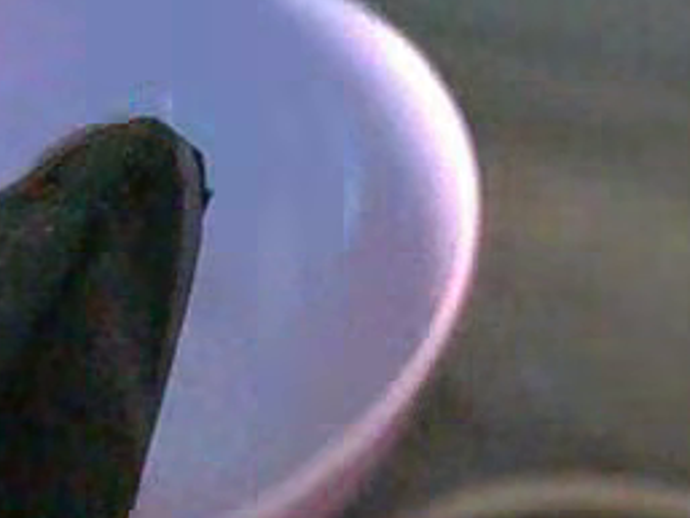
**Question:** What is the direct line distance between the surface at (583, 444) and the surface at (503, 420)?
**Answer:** 0.016 metres

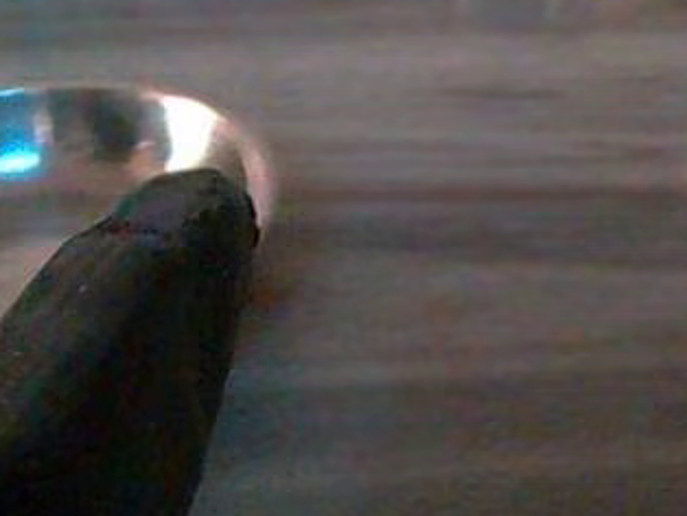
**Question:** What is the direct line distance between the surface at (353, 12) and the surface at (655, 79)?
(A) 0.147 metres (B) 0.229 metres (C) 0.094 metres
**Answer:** (A)

